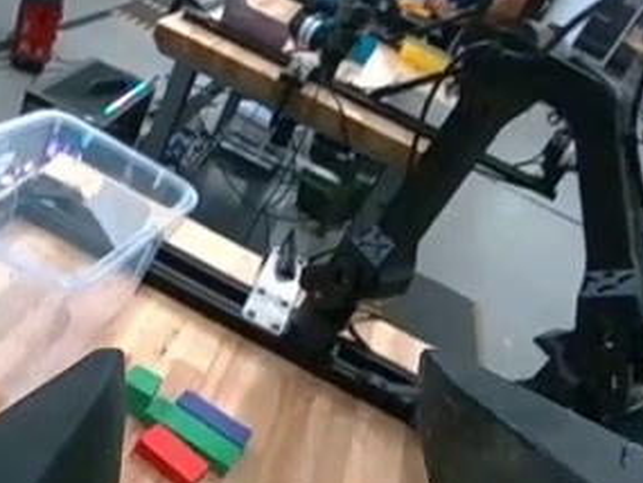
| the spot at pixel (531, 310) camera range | 11.6 ft |
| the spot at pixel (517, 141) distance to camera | 6.5 ft |
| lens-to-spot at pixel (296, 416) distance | 2.5 ft |
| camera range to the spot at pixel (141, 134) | 7.3 ft |
